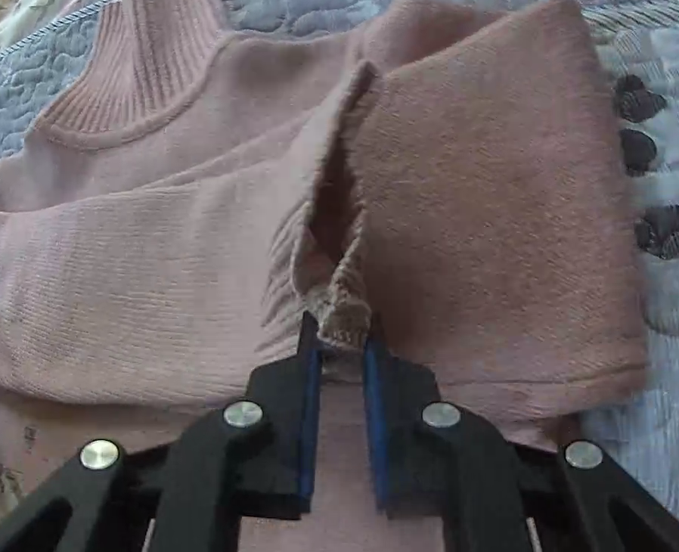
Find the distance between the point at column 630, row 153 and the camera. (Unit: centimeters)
15.5
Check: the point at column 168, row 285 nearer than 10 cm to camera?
no
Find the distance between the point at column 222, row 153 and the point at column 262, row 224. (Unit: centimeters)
6.8
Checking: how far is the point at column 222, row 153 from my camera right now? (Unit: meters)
0.229
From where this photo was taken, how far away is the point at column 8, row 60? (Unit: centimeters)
34.7
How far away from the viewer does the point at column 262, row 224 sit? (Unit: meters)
0.185
